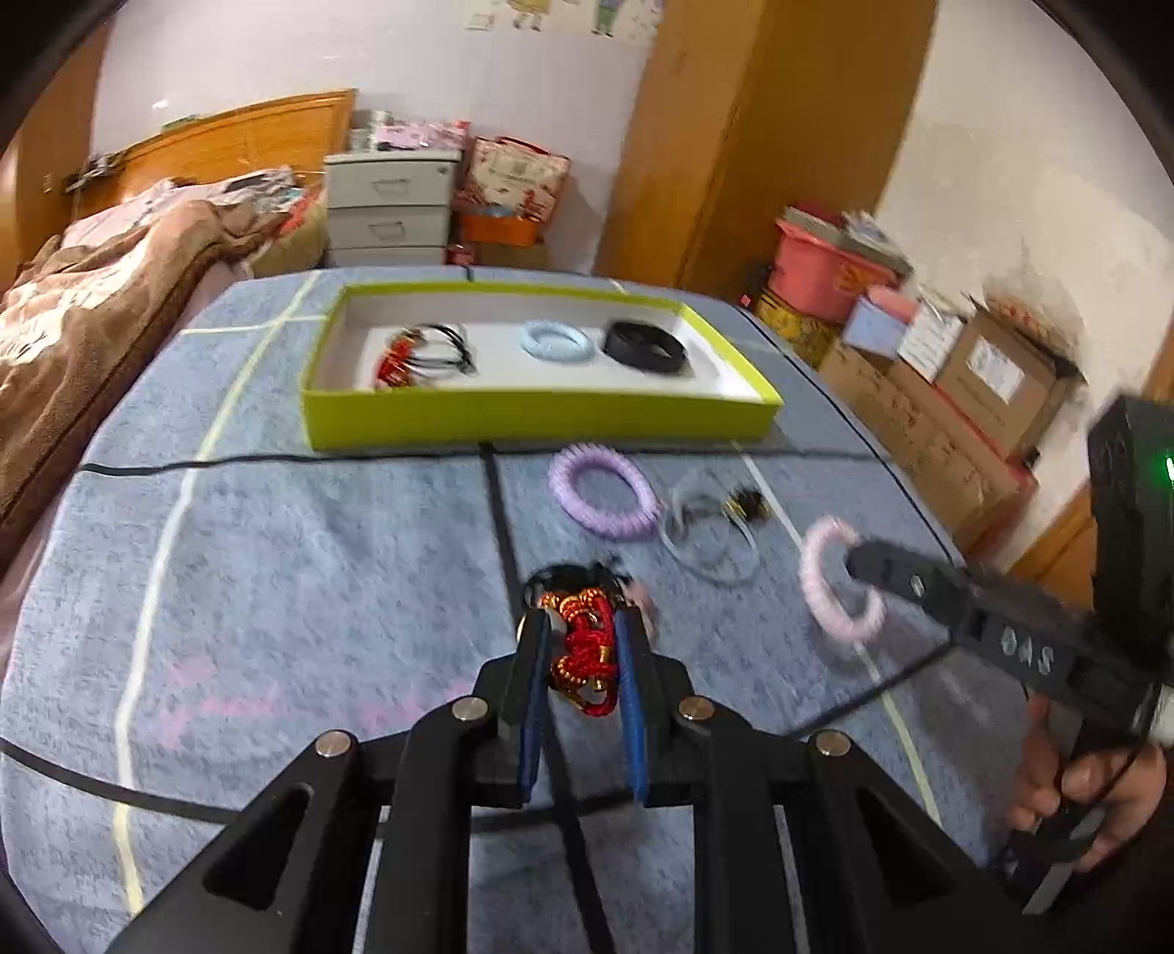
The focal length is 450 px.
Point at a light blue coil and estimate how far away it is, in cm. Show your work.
Pixel: (555, 342)
Opposite edges: (517, 337), (596, 347)
Apparent size = √((596 - 517)² + (347 - 337)²) = 80 px
Real size ≈ 5.5 cm
Distance = focal length × real size / apparent size = 450 × 5.5 / 80 = 30.9 cm
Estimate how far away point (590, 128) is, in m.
1.283
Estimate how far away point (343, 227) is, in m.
1.001
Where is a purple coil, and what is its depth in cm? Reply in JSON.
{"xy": [604, 494], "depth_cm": 21.2}
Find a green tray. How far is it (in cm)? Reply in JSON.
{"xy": [544, 420], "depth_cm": 22.1}
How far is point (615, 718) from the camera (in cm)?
13.8
